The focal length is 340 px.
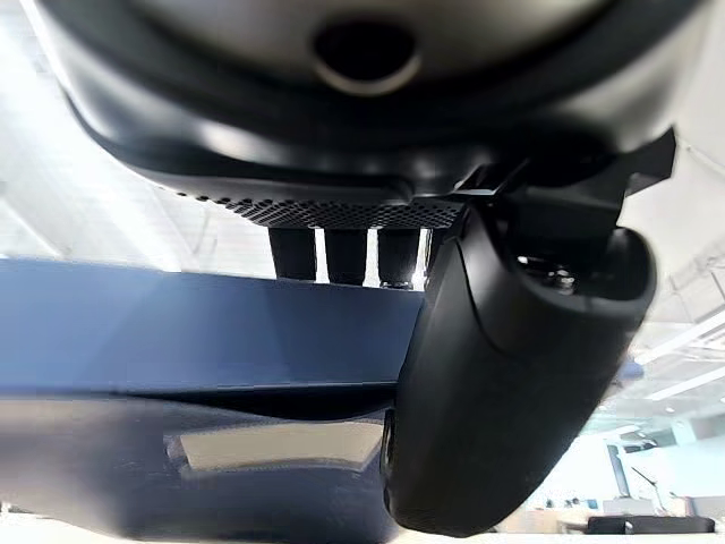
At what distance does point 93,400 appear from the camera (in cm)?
7.6

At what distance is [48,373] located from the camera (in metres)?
0.07

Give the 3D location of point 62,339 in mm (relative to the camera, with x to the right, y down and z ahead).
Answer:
(-72, 12, 78)

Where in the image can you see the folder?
[194, 328]

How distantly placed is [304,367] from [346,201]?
0.04 metres

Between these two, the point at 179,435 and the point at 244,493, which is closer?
the point at 179,435

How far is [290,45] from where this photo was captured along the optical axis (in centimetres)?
4.3

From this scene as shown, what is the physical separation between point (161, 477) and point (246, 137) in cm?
11.5

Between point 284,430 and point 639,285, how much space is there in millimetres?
86

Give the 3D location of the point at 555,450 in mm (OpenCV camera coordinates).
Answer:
(33, 31, 65)

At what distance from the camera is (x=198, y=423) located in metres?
0.09

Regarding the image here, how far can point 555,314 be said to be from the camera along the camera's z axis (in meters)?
0.05

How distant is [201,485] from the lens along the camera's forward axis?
0.12 m

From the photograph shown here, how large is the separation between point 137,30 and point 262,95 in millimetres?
15

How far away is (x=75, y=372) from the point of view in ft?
0.24

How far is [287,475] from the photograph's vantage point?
11.5cm

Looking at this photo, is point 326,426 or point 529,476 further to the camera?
point 326,426

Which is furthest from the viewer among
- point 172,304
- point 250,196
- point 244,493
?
point 244,493
